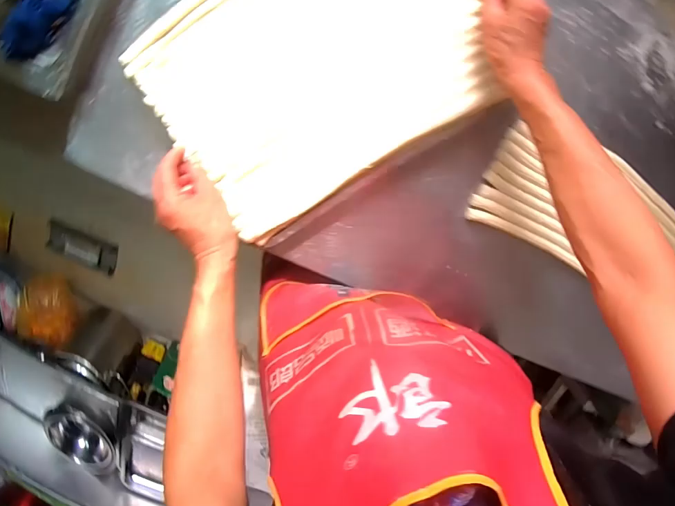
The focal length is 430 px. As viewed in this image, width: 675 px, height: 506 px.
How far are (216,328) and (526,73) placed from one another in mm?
408

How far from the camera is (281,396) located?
429 millimetres

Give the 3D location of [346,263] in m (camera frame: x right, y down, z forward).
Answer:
(0.012, 0.014, 0.603)

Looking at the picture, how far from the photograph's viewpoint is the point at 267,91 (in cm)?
45.9

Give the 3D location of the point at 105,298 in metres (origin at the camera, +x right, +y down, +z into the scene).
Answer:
(-0.906, 0.147, 1.449)

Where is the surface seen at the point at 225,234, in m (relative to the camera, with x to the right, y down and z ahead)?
(-0.124, -0.021, 0.456)

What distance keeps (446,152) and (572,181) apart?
203 mm

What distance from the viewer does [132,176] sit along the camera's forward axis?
554 mm

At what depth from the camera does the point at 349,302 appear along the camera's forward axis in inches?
20.26

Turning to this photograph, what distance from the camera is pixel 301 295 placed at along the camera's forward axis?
57.8 cm

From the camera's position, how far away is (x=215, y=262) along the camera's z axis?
1.444 ft

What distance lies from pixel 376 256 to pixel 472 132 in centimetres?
21.9

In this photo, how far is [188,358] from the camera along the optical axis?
40.3 centimetres

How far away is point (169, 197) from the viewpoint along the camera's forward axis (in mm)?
430

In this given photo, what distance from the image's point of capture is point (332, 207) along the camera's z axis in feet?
1.753
